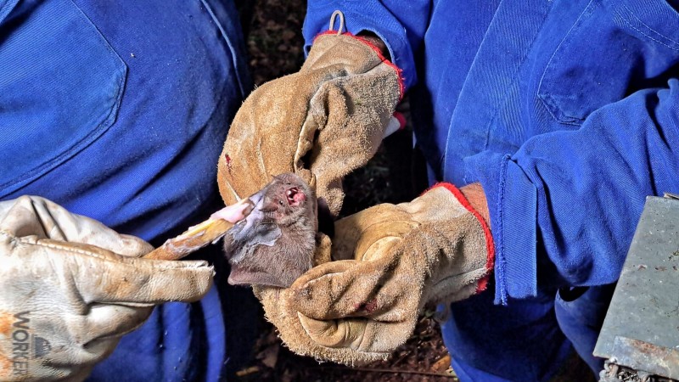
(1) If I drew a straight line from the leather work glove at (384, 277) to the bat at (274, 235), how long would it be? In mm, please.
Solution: 93 mm
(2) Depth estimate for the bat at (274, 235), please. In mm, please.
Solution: 706 mm
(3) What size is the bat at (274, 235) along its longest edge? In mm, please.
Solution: 92 mm
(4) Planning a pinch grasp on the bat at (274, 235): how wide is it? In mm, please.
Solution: 61 mm
